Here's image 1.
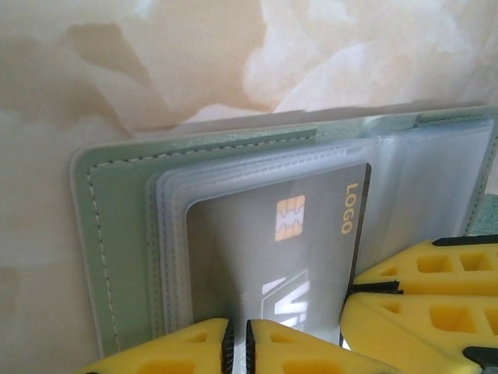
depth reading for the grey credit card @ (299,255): 10 centimetres.
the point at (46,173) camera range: 6 centimetres.
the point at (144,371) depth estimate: 7 centimetres.
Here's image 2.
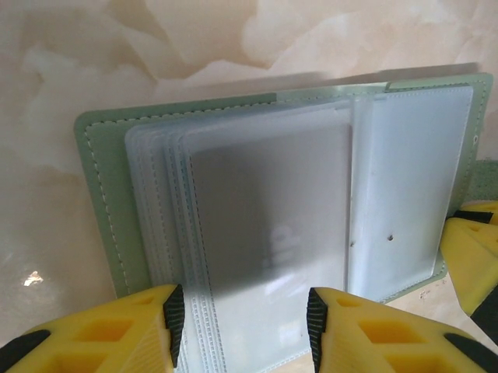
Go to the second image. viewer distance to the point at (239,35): 9 centimetres.
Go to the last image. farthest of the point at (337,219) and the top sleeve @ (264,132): The point at (337,219).
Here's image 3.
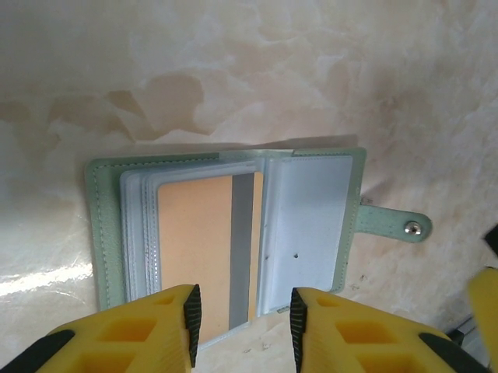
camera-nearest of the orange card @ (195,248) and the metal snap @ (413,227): The orange card.
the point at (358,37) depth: 18 centimetres.
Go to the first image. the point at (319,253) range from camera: 10 centimetres.
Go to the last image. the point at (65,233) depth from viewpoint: 12 centimetres.
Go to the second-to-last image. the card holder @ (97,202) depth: 9 centimetres.
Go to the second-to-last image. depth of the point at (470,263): 13 centimetres.
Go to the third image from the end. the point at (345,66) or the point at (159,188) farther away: The point at (345,66).
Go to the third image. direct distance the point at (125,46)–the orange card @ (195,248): 9 centimetres.
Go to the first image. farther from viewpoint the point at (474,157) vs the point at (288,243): The point at (474,157).
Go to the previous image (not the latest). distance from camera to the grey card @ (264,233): 10 centimetres.
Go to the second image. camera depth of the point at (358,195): 12 centimetres.
